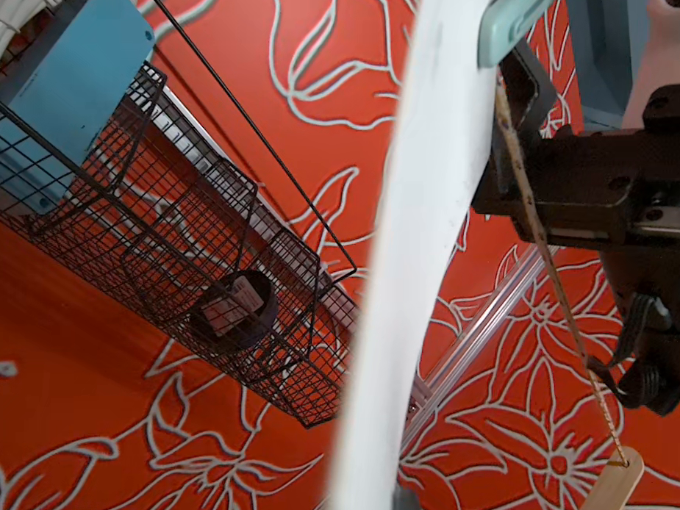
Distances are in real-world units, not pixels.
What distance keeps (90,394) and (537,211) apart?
1.678 feet

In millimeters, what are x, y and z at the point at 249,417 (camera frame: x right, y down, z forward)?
(-118, 204, 693)

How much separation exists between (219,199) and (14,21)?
237 mm

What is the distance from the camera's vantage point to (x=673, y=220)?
16.1cm

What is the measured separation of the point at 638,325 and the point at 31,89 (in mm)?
336

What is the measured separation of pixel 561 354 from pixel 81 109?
790mm

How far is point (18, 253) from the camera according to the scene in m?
0.46

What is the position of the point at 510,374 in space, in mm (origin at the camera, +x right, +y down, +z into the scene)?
(308, 198, 866)

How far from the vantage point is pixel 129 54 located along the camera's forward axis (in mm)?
365

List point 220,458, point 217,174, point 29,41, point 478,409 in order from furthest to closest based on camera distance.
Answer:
point 478,409 > point 220,458 > point 217,174 > point 29,41

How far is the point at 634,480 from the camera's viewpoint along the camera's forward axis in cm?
42.9

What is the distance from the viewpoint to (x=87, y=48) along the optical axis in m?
0.33

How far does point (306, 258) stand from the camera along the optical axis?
0.60m

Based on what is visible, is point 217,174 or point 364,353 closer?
point 364,353

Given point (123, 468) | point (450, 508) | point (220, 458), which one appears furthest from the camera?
point (450, 508)

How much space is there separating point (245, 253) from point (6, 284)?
0.694 ft

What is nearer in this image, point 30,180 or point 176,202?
point 30,180

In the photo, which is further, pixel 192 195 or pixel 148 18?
pixel 192 195

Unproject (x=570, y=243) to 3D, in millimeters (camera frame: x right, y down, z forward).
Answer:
(91, -4, 187)

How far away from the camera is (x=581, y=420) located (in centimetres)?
76.7

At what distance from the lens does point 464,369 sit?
2.996 ft

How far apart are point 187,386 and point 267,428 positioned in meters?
0.15

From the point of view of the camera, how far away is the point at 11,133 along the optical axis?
0.933ft
